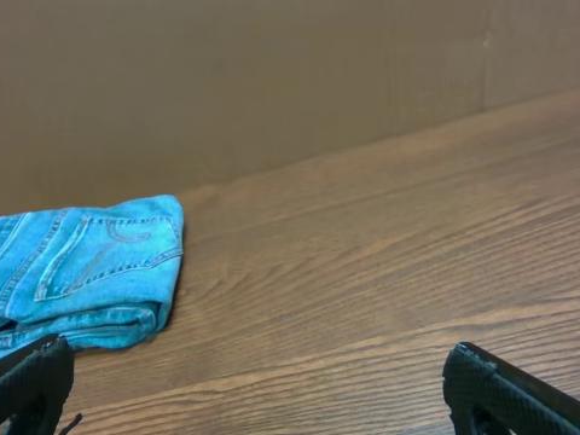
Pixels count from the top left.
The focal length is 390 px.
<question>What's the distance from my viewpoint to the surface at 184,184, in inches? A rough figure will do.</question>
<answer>24</answer>
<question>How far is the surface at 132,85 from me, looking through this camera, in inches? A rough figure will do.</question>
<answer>21</answer>
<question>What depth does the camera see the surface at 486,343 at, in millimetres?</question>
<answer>282</answer>
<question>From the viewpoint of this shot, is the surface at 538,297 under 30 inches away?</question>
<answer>yes</answer>
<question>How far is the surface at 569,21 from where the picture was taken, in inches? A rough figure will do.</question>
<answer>23</answer>
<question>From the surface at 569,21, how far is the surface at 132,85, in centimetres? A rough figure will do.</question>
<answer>62</answer>
